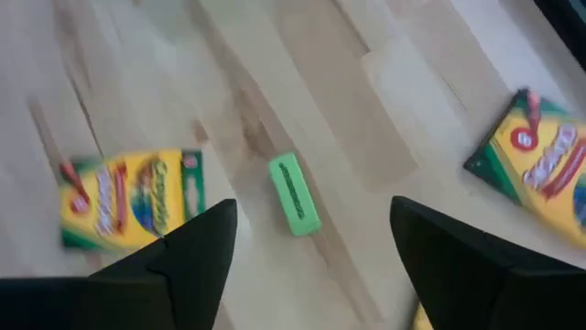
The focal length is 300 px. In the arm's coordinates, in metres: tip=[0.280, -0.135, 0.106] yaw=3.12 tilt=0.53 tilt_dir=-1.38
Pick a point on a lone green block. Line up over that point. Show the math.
Lone green block: pixel (293, 192)
Spot straight below the gripper: (324, 212)
Offset right in the image ≈ -0.022 m
Offset up in the image ≈ 0.015 m
Image right, in the arm's axes = (cos(yaw), sin(yaw)) = (cos(3.12), sin(3.12)) = (-1.000, 0.022)
Image up, in the arm's axes = (-sin(yaw), cos(yaw)) = (-0.022, -1.000)
Move = offset right · image right + offset up · image up = -0.022 · (-1.000, 0.022) + 0.015 · (-0.022, -1.000) = (0.022, -0.015) m
Goal = tip + move = (0.280, -0.135) + (0.022, -0.015) = (0.302, -0.150) m
Distance to move = √(0.022² + (-0.015)²) = 0.027 m
Lined up to begin with (within 0.02 m)? 0.027 ≥ 0.02, so no
